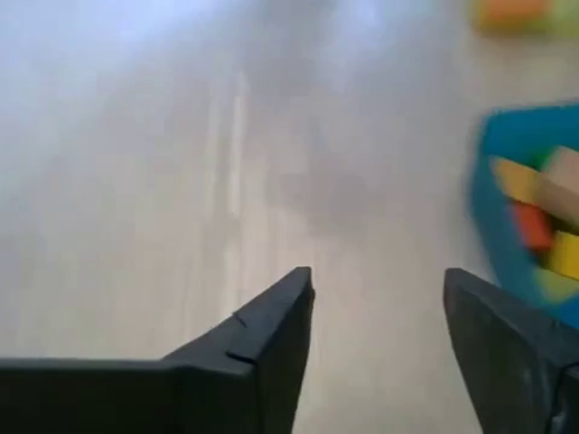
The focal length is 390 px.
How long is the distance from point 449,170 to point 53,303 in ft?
1.046

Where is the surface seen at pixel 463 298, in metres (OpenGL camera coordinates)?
(0.040, -0.019, -0.085)

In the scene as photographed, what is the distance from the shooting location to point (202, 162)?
343mm

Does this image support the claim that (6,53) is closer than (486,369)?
No

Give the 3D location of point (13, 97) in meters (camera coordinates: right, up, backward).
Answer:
(-0.266, 0.117, -0.408)

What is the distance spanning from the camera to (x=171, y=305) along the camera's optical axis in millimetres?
289

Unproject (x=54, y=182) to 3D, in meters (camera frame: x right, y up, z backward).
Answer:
(-0.198, 0.029, -0.354)

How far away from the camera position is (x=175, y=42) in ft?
1.372

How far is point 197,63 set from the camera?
1.313 ft

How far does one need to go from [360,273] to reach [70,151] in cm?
27.8

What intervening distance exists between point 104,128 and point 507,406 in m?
0.389

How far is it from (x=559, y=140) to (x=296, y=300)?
27.5cm

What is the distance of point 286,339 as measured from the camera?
0.076m

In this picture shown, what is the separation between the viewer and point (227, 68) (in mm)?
392

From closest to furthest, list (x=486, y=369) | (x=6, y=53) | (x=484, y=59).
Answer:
(x=486, y=369) < (x=484, y=59) < (x=6, y=53)

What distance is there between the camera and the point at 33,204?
34.6 centimetres

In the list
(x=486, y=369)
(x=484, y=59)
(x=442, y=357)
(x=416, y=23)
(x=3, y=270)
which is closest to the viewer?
(x=486, y=369)

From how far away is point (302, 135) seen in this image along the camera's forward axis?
13.49 inches

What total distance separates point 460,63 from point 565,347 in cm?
36.6

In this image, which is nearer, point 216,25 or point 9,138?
point 9,138

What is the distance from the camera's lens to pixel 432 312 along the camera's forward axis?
26.0cm

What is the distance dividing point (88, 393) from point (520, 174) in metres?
0.289
